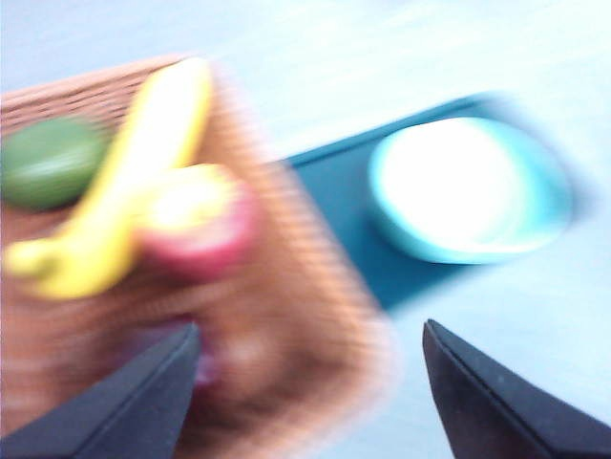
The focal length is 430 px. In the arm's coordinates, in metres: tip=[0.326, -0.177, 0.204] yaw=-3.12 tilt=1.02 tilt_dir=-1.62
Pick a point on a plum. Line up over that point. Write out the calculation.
Plum: at (205, 369)
Spot straight below the gripper: (288, 434)
Offset right in the image ≈ -0.046 m
Offset up in the image ≈ 0.032 m
Image right, in the arm's axes = (cos(yaw), sin(yaw)) = (cos(-3.12), sin(-3.12)) = (-1.000, -0.022)
Image up, in the arm's axes = (-sin(yaw), cos(yaw)) = (0.022, -1.000)
Move = offset right × image right + offset up × image up = -0.046 × (-1.000, -0.022) + 0.032 × (0.022, -1.000) = (0.047, -0.031) m
Target = tip + move = (0.326, -0.177) + (0.047, -0.031) = (0.373, -0.208) m
Length of the move = √(0.047² + (-0.031)²) = 0.056 m
Lined up to begin with (within 0.02 m)? 0.056 ≥ 0.02, so no
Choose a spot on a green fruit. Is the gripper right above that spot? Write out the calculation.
Green fruit: at (48, 161)
Spot straight below the gripper: (288, 434)
Offset right in the image ≈ -0.166 m
Offset up in the image ≈ 0.160 m
Image right, in the arm's axes = (cos(yaw), sin(yaw)) = (cos(-3.12), sin(-3.12)) = (-1.000, -0.022)
Image up, in the arm's axes = (-sin(yaw), cos(yaw)) = (0.022, -1.000)
Move = offset right × image right + offset up × image up = -0.166 × (-1.000, -0.022) + 0.160 × (0.022, -1.000) = (0.170, -0.156) m
Target = tip + move = (0.326, -0.177) + (0.170, -0.156) = (0.496, -0.333) m
Length of the move = √(0.170² + (-0.156)²) = 0.231 m
Lined up (within 0.02 m)? 0.231 ≥ 0.02, so no
